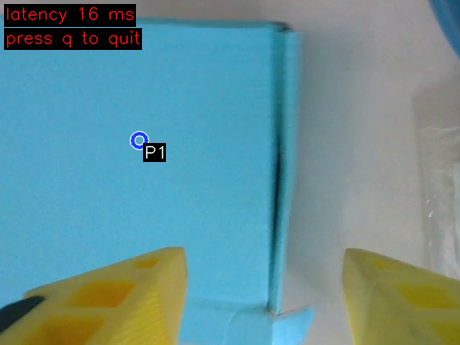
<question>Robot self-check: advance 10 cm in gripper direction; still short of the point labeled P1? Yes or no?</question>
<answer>No.</answer>
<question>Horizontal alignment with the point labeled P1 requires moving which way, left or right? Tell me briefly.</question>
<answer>It's left for the point labeled P1.</answer>
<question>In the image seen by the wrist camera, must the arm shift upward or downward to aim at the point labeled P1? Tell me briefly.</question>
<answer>Camera frame says up.</answer>
